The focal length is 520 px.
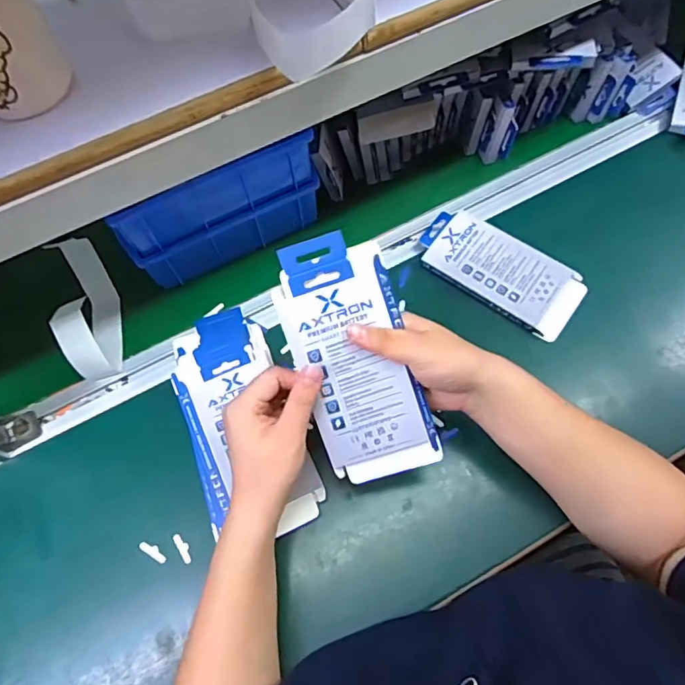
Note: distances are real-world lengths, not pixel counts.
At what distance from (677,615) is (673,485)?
0.473ft

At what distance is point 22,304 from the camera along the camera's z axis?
77.7 cm

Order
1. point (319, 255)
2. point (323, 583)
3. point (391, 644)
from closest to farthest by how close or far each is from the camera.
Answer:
point (391, 644), point (319, 255), point (323, 583)

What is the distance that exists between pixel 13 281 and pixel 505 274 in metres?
0.680

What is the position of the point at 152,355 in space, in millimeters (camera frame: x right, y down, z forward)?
(-190, 13, 526)

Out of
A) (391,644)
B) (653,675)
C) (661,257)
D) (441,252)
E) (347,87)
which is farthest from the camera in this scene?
(661,257)

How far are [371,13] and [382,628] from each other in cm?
41.6

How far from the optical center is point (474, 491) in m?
0.456

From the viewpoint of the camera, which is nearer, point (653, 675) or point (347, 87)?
point (653, 675)

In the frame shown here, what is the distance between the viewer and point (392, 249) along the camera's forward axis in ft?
1.854

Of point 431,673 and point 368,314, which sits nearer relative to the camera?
point 431,673

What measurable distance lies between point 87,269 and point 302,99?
0.264m

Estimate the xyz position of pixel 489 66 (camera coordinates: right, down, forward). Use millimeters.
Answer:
(143, -266, 507)

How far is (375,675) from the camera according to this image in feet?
0.969

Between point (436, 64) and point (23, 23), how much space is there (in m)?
0.326

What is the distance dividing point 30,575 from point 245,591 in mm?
215

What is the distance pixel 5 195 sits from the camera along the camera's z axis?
0.329 metres

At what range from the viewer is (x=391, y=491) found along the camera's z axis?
462 mm

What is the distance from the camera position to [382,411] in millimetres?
393

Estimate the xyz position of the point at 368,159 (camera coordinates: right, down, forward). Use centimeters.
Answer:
(2.8, -19.4, 56.1)

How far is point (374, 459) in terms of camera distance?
403 millimetres

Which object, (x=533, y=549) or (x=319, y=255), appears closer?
(x=319, y=255)

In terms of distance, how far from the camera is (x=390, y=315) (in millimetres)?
386
